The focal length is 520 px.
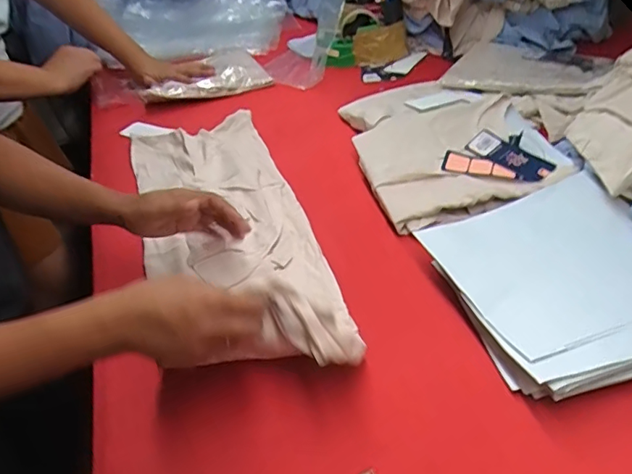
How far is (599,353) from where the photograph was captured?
1.508 ft

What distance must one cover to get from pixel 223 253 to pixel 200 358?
23.0cm

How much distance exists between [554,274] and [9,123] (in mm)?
1140

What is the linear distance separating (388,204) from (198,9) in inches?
40.95

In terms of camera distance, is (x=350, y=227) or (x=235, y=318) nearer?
(x=235, y=318)

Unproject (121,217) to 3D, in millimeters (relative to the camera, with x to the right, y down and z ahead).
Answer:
(-222, -22, 597)

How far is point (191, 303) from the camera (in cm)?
40.6

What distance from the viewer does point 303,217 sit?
722mm

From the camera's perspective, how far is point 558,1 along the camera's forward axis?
3.414 feet

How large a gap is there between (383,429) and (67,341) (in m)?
0.271

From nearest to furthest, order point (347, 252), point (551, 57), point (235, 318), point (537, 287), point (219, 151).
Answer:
point (235, 318), point (537, 287), point (347, 252), point (219, 151), point (551, 57)

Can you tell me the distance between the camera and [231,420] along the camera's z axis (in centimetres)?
47.9

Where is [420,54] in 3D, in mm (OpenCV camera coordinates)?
(229, -399, 1148)

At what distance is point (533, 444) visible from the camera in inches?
17.11

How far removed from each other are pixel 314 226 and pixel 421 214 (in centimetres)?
14.3

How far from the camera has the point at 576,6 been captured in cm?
105.5

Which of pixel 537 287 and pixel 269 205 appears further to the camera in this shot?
pixel 269 205

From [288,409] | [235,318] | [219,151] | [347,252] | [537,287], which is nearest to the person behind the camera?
[235,318]

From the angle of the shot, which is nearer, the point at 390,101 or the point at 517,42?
the point at 390,101

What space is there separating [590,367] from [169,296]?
1.170ft

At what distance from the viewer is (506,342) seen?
0.475m

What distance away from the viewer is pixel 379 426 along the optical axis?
457 mm

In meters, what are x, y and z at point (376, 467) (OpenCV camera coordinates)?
(0.050, 0.192, 0.435)
